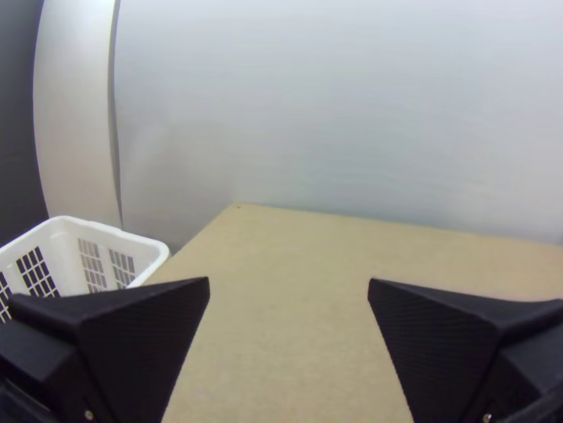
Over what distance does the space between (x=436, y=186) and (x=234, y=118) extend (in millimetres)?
475

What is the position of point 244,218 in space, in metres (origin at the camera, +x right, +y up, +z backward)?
(-0.076, -0.015, -0.548)

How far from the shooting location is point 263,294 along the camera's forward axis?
332mm

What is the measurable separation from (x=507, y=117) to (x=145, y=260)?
0.83m

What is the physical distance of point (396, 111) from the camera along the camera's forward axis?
1.629ft

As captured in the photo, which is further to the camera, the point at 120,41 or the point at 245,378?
the point at 120,41

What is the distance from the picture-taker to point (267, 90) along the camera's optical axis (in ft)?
1.74

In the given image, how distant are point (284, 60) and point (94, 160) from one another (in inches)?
25.76

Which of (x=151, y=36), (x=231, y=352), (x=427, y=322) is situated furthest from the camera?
(x=151, y=36)

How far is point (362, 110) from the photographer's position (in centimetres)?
51.1

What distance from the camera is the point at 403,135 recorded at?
512mm

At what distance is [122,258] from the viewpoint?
46.5cm

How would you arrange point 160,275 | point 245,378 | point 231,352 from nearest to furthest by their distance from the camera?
point 245,378 < point 231,352 < point 160,275

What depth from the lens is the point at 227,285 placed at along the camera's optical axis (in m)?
0.35

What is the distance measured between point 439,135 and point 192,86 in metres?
0.56

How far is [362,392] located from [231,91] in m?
0.58

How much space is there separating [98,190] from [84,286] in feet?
1.16

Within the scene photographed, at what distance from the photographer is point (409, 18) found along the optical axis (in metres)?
0.41

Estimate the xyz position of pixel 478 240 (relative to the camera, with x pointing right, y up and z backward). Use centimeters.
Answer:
(43.9, -6.2, -48.2)

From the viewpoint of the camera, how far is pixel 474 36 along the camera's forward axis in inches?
15.23

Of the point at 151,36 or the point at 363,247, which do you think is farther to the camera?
the point at 151,36

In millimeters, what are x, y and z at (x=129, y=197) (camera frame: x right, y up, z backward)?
(-456, 43, -718)

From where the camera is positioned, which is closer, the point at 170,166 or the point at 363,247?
the point at 363,247
